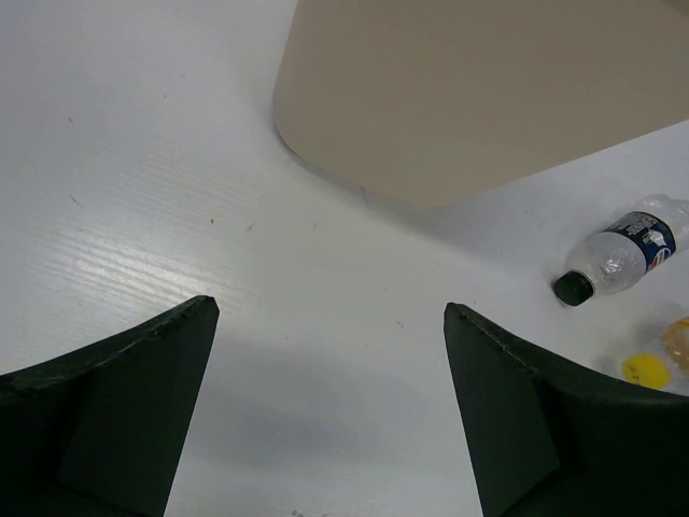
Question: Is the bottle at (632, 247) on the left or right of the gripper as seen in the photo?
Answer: right

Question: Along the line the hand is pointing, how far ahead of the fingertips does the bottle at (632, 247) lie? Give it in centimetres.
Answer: approx. 17.4 cm

